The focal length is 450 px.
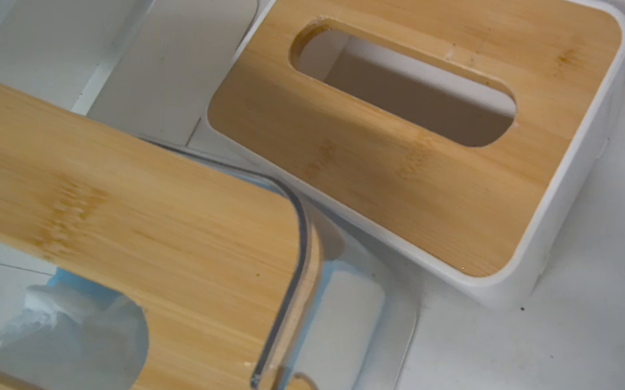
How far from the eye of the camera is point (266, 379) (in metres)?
0.119

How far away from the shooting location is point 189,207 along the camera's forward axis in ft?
0.452

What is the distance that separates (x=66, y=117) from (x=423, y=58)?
0.131 meters

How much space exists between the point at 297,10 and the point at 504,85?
0.119 metres

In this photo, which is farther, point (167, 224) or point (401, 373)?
point (401, 373)

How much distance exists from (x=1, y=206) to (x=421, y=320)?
0.155 metres

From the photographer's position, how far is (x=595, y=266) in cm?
17.5

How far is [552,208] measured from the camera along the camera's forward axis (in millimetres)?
151

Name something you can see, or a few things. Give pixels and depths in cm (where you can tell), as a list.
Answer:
- slotted bamboo lid (421, 106)
- open white box (110, 4): 41.4 cm

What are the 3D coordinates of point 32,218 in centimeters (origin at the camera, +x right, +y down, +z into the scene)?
(-7.3, 0.7, 15.0)

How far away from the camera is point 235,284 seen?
0.128m

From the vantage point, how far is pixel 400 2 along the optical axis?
0.697 ft

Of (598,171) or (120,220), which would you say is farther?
(598,171)

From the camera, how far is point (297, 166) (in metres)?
0.206

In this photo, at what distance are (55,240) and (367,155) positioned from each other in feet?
0.343

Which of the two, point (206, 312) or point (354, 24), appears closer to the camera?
point (206, 312)

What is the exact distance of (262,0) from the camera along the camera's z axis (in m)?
0.354

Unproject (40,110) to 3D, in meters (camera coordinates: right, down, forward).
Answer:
(-0.074, -0.022, 0.159)
